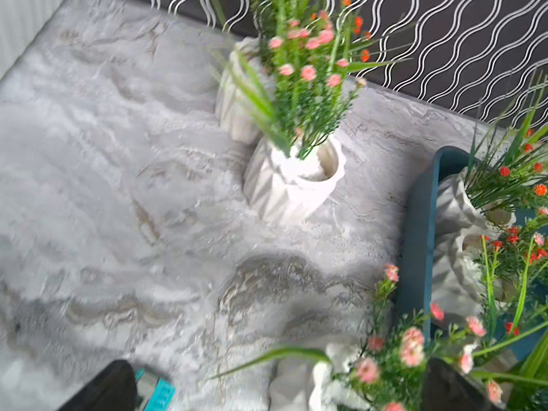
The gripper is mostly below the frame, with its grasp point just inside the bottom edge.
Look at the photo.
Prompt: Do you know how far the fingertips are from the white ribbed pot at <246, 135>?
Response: The white ribbed pot at <246, 135> sits 32.3 centimeters from the gripper's fingertips.

